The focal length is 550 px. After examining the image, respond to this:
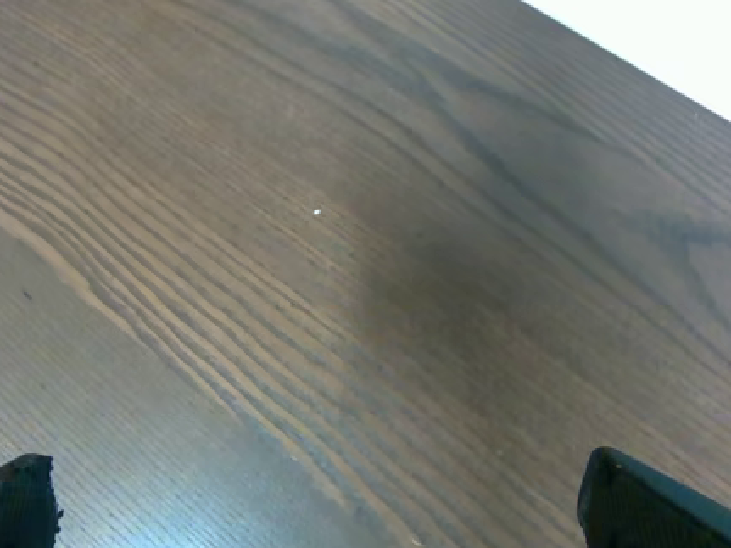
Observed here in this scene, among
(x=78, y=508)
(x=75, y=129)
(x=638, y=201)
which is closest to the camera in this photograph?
(x=78, y=508)

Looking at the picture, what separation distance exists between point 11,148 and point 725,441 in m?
0.472

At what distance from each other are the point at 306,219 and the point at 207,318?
0.283ft

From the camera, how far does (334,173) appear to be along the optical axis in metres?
0.357

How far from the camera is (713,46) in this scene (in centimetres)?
40.8

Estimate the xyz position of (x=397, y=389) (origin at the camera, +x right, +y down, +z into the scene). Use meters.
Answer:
(0.018, 0.067, 0.320)

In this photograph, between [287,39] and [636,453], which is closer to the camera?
[636,453]

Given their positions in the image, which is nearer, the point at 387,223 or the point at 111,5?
the point at 387,223

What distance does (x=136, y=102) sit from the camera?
1.176 feet

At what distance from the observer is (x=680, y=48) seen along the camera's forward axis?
40.7 cm

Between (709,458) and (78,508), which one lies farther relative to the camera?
(709,458)

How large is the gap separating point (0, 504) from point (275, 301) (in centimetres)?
25.4

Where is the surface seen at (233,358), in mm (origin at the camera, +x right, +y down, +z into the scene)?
(-78, 50, 315)

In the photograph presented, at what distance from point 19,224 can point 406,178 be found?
247 millimetres

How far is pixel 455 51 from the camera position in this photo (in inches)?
15.51

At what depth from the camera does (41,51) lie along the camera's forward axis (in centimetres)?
36.3

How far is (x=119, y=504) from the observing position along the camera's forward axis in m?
0.285

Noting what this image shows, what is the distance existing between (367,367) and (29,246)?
221 millimetres

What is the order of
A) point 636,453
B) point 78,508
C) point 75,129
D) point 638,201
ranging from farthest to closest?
point 638,201 → point 75,129 → point 636,453 → point 78,508

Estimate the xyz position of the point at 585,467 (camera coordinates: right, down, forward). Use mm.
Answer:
(122, 108, 319)

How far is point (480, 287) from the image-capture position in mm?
344

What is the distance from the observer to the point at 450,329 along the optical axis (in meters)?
0.334

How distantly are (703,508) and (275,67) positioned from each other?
363 mm
